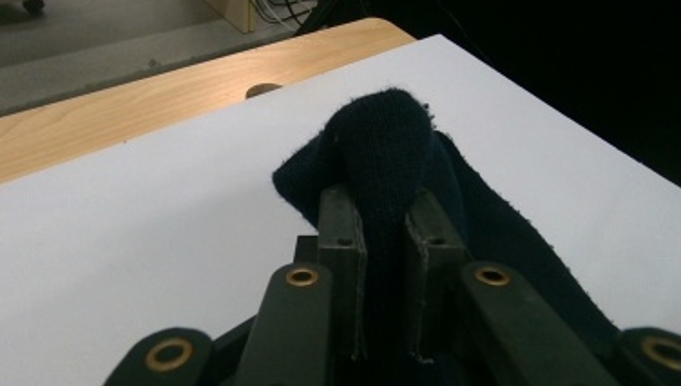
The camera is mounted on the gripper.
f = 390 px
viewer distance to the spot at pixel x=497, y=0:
84.2 cm
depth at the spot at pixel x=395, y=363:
8.9 cm
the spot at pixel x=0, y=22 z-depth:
132.8 cm
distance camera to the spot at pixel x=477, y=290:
6.8 cm
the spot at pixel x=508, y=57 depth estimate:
86.0 cm
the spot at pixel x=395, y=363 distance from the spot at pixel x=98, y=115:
34.8 cm
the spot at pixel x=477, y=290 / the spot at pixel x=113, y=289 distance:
22.0 cm
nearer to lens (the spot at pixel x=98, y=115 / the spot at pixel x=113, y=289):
The spot at pixel x=113, y=289
